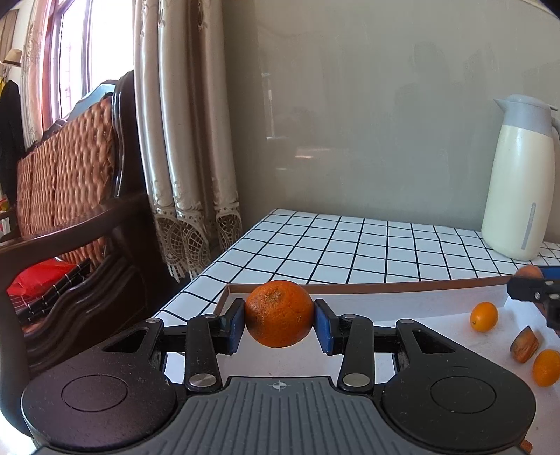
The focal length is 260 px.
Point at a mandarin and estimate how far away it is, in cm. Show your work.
Pixel: (279, 308)
Edge pixels: (279, 280), (279, 347)
Size in the image = 347 - 280 = 67 px
Real size ≈ 3.7 cm
Distance = focal length × real size / size in the image = 260 × 3.7 / 67 = 14.4 cm
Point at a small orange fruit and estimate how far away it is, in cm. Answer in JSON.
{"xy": [485, 313], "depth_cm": 19.4}
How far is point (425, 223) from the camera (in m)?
0.482
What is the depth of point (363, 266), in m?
0.348
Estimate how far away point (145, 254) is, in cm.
59.8
